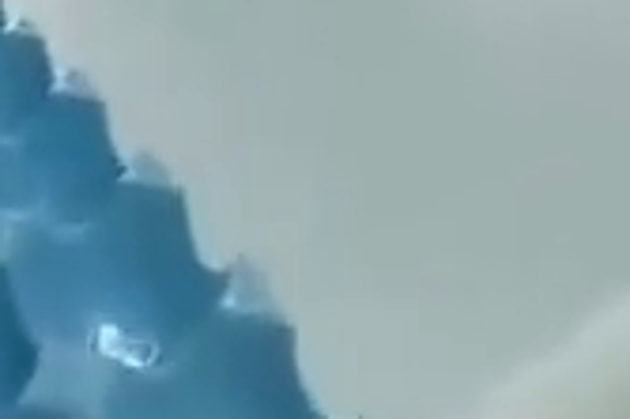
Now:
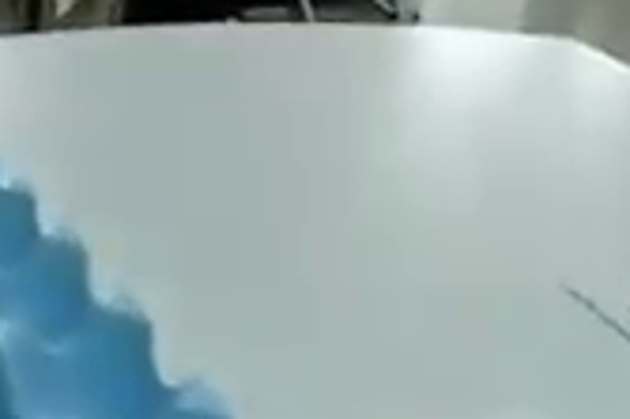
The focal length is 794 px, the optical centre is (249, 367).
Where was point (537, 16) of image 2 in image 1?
out of view
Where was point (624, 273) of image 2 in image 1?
out of view
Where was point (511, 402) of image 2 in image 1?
[626, 245]
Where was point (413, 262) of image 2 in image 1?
[505, 65]
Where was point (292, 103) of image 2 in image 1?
out of view
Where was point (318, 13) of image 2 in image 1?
out of view
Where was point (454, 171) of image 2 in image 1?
out of view
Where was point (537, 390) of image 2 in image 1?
out of view
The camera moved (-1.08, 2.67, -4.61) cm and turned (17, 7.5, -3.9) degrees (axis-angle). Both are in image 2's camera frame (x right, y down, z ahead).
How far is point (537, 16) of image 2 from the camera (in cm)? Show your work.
Match in image 1: out of view, so can't triangulate
Depth by eye ≈ 283.7 cm
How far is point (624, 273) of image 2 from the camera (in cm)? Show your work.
Match in image 1: out of view, so can't triangulate
Depth by eye ≈ 40.1 cm
